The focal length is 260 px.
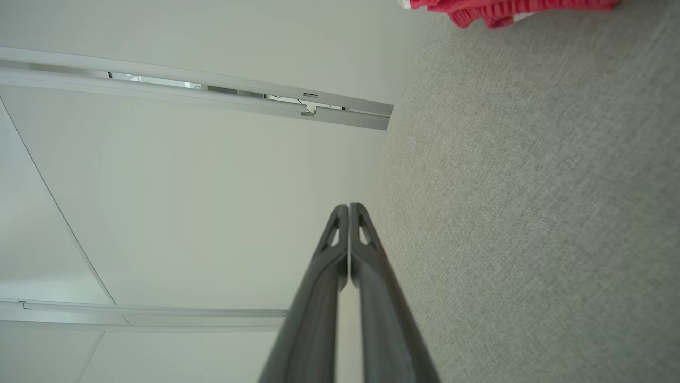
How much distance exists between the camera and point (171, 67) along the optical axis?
612 millimetres

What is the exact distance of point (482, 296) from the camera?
0.178 m

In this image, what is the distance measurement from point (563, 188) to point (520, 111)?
0.185 ft

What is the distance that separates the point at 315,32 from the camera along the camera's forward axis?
599mm

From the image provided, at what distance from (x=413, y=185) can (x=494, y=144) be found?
111mm

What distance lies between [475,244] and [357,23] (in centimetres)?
58.9

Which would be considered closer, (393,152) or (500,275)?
(500,275)

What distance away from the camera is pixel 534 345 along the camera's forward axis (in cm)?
14.1

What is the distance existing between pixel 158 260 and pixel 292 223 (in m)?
0.521

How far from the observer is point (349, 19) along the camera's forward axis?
1.937ft

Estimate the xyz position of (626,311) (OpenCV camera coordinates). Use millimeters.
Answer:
(122, 51, 103)

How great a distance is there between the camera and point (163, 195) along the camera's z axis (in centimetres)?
79.3

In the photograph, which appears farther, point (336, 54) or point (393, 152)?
point (336, 54)

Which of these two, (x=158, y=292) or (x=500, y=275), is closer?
(x=500, y=275)

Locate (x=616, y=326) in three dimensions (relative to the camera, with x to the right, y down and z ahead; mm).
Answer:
(120, 59, 106)

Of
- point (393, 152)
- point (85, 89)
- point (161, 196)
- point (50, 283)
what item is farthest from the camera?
point (50, 283)

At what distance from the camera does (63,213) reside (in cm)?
78.1

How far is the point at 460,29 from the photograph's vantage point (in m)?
0.233

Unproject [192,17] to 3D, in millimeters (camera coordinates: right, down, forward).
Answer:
(-320, -377, 560)

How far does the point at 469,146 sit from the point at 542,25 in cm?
8.6

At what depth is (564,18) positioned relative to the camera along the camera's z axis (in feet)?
0.450

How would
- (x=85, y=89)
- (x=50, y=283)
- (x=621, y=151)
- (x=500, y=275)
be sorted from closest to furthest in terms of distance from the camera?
(x=621, y=151) < (x=500, y=275) < (x=85, y=89) < (x=50, y=283)

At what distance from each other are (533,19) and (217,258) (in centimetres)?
106.7
